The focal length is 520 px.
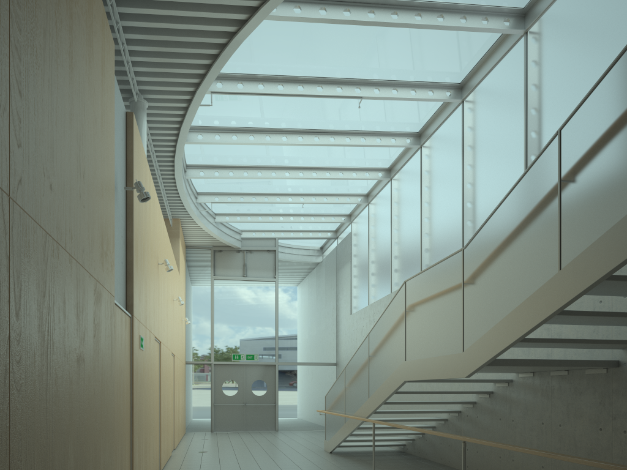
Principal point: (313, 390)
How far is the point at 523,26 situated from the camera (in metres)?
6.65

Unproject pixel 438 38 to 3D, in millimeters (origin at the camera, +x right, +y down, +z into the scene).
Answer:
(1688, -4767, 7045)

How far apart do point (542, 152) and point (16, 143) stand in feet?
11.2

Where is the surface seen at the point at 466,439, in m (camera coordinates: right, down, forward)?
(1.36, 0.44, 4.64)

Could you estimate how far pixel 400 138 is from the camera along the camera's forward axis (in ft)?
32.6

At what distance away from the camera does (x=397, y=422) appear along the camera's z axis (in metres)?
11.2

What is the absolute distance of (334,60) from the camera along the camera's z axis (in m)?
7.39

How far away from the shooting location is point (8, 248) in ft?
6.65

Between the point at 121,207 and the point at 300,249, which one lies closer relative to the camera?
the point at 121,207

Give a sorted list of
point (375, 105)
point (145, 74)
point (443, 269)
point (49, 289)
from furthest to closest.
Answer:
1. point (375, 105)
2. point (145, 74)
3. point (443, 269)
4. point (49, 289)

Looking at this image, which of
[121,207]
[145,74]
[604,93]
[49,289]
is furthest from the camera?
[145,74]

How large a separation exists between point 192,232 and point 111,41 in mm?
10475

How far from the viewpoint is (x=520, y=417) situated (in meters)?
6.72

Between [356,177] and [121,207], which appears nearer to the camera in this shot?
[121,207]

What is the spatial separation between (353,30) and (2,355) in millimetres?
6806

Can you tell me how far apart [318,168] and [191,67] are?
16.9ft

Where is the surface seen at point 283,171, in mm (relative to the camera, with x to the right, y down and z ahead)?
(-654, -4738, 11218)

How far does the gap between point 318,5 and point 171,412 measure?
7382 mm

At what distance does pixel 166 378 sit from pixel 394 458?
440cm

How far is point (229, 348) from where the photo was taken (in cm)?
1605

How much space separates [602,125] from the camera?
10.6 ft

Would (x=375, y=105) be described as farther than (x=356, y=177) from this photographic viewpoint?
No

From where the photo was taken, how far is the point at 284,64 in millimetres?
7398
